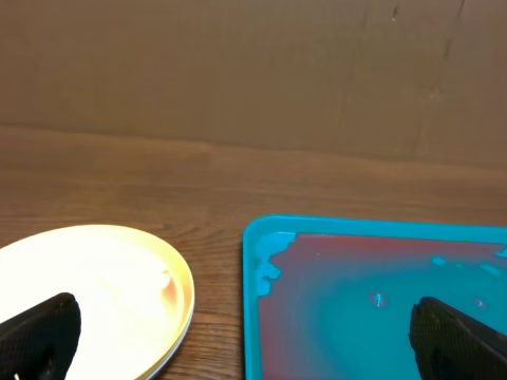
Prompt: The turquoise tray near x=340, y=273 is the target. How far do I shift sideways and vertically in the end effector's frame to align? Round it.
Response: Right 4in and down 6in.

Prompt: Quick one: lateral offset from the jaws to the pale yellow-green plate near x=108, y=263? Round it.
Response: Left 5in.

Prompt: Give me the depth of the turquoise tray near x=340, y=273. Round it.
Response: Roughly 14in.

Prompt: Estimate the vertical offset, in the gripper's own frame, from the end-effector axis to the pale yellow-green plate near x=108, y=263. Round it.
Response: Down 5in.

